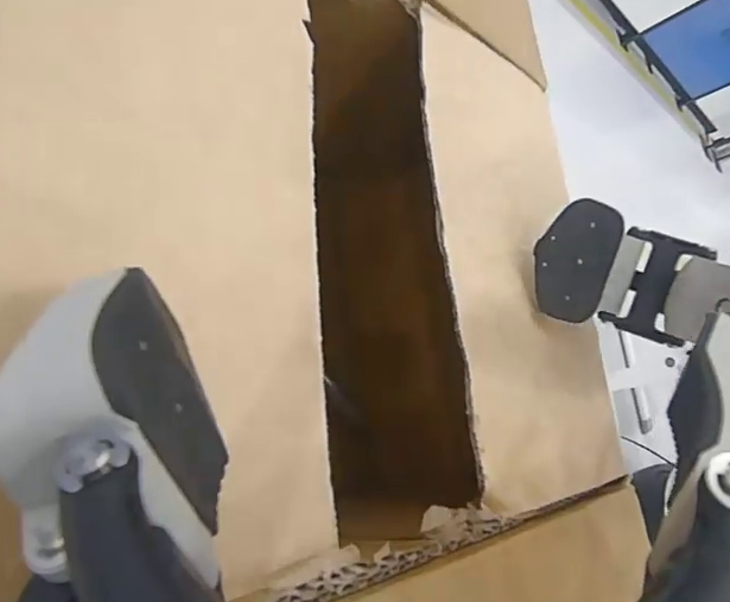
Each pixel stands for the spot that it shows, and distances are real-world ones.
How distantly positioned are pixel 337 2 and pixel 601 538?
271 millimetres

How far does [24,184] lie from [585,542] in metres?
0.248

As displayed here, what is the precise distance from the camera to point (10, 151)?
0.124 m

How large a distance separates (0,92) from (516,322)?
0.206 metres

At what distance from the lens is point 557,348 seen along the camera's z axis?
0.902 feet

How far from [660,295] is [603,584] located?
5.31 inches

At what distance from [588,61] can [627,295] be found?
10.635ft

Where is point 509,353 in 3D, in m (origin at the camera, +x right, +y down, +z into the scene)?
(0.064, 0.023, 0.248)

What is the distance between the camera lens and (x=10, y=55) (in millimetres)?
127

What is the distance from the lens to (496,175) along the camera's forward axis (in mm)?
275

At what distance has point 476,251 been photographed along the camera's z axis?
249mm

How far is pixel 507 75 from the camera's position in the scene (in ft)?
1.005

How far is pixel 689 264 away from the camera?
0.243m

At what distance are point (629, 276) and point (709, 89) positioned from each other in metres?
5.119

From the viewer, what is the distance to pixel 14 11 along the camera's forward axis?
130 mm

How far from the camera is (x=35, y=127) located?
12.8 cm

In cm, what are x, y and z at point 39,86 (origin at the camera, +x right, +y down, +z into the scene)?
(-7.3, -4.8, 13.0)

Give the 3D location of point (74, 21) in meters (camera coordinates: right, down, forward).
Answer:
(-0.070, -0.067, 0.139)
